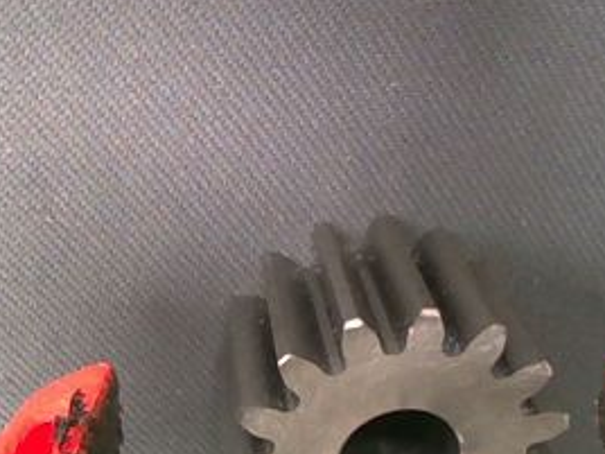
Give me the range from the camera to point (114,132).
(a) 21 centimetres
(b) 6 centimetres
(c) 11 centimetres
(d) 38 centimetres
=> (c)
What's the camera depth reading for point (405,450)?
(a) 61 centimetres
(b) 35 centimetres
(c) 20 centimetres
(d) 12 centimetres
=> (d)
Depth of point (34,184) from the viewer?
(a) 12 centimetres
(b) 20 centimetres
=> (a)
In this picture, how far from the camera is point (360,448)?
(a) 6 centimetres
(b) 12 centimetres
(c) 1 centimetre
(d) 3 centimetres
=> (b)
If I'm looking through this camera, how far away is point (326,7)?
(a) 11 centimetres
(b) 19 centimetres
(c) 33 centimetres
=> (a)
How far away from the viewer does point (211,199) sit?
(a) 4 centimetres
(b) 7 centimetres
(c) 12 centimetres
(d) 20 centimetres
=> (c)
Straight-line distance, point (240,367) to point (114,132)? Answer in cm. A rough figure will do.
=> 3 centimetres
Please tell me the depth of point (240,367) as seen from the camera.
(a) 23 centimetres
(b) 49 centimetres
(c) 102 centimetres
(d) 11 centimetres
=> (d)
